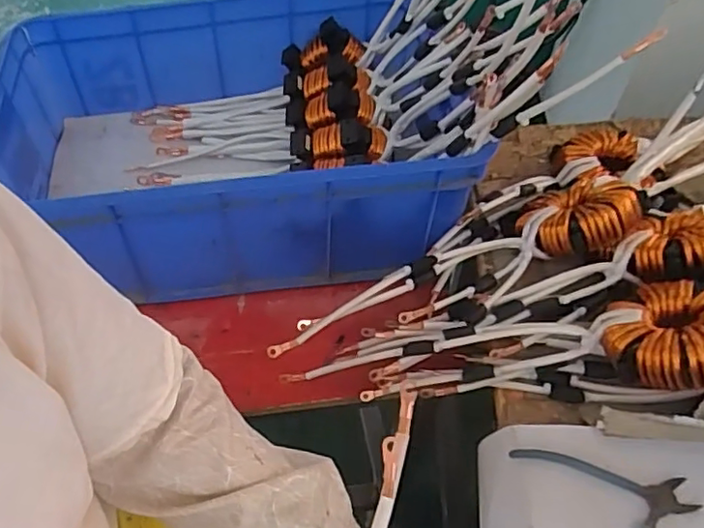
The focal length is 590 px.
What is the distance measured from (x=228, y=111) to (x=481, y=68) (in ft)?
1.429

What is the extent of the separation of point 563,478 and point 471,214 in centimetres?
31.7

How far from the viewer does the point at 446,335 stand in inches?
24.89

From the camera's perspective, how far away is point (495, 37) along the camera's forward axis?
692 mm

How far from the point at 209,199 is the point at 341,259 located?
0.201m

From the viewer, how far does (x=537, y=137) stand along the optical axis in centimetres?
89.3

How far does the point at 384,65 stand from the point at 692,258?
1.492ft

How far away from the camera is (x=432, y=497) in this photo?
98.8 centimetres

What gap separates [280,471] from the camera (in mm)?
393

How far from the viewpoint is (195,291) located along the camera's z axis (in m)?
0.747

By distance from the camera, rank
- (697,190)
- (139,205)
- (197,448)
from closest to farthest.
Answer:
(197,448), (139,205), (697,190)

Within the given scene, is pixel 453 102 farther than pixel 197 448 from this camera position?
Yes

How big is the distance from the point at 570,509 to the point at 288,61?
703 millimetres

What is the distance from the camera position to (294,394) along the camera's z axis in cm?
67.6

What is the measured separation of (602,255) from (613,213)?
0.047 m

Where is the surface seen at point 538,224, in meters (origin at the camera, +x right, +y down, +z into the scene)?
(0.203, -0.044, 0.696)

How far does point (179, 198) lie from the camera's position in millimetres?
610

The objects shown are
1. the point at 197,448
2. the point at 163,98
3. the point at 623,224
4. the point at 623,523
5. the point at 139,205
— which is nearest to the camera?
the point at 197,448

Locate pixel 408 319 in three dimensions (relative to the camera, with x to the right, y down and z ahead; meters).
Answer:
(0.059, 0.061, 0.663)

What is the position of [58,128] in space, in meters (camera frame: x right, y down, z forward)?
(-0.508, -0.236, 0.951)

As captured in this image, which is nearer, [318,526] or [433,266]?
[318,526]

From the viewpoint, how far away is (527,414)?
0.623 m
